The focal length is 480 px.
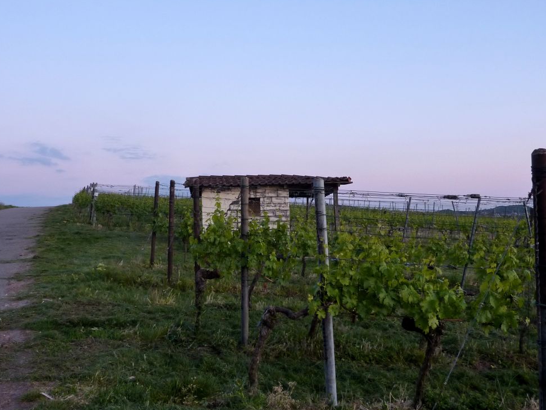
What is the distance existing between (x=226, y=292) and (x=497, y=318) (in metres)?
5.41

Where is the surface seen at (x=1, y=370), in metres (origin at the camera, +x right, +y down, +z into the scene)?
(-2.72, 1.66, 4.78)

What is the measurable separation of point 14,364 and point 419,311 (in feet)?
13.5

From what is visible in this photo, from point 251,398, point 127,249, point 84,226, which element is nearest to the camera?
point 251,398

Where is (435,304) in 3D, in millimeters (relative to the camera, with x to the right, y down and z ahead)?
(1448, 887, 4339)

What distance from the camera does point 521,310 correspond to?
761cm

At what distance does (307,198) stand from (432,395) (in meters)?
9.59

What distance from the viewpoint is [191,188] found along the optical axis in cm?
794

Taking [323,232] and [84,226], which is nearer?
[323,232]

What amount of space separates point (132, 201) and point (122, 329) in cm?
1895

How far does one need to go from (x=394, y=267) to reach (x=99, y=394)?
283 centimetres

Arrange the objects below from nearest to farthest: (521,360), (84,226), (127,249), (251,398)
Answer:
1. (251,398)
2. (521,360)
3. (127,249)
4. (84,226)

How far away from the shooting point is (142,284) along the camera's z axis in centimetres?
921

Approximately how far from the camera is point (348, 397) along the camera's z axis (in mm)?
4745

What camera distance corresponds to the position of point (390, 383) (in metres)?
5.15

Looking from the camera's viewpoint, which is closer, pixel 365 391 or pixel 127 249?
pixel 365 391

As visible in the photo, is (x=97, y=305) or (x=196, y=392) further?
(x=97, y=305)

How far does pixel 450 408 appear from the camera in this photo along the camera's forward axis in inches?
159

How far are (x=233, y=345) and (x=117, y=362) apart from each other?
1475 mm

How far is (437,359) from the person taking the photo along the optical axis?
5.92 metres

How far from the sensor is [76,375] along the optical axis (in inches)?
183

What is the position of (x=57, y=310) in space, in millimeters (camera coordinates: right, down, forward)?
(-3137, 1534, 6976)

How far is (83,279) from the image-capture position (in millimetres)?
9121
